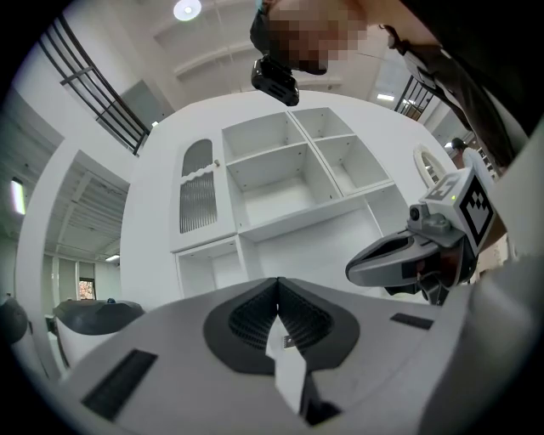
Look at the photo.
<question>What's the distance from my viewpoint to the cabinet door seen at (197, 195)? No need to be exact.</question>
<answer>49 cm</answer>
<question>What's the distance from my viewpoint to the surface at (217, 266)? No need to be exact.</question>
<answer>65 cm</answer>
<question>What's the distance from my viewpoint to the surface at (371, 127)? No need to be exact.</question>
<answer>88 cm</answer>
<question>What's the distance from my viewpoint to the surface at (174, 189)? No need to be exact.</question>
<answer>51 cm</answer>
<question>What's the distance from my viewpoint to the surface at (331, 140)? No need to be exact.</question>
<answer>54 cm</answer>
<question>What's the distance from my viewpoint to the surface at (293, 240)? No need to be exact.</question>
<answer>66 cm</answer>
